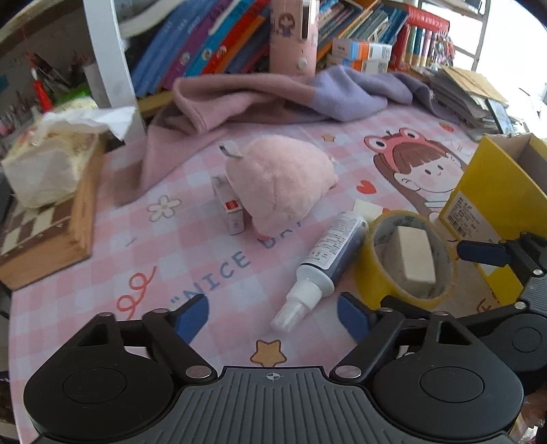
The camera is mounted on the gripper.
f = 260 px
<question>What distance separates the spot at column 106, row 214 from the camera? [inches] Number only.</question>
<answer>10.0</answer>
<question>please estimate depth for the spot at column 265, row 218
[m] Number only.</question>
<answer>0.205</answer>
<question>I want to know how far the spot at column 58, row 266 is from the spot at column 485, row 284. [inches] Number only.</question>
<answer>18.1</answer>
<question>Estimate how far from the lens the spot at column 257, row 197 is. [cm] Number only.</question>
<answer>19.3</answer>
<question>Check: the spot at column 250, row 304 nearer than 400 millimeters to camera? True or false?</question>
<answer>true</answer>
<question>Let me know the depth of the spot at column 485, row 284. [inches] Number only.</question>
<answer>7.9</answer>
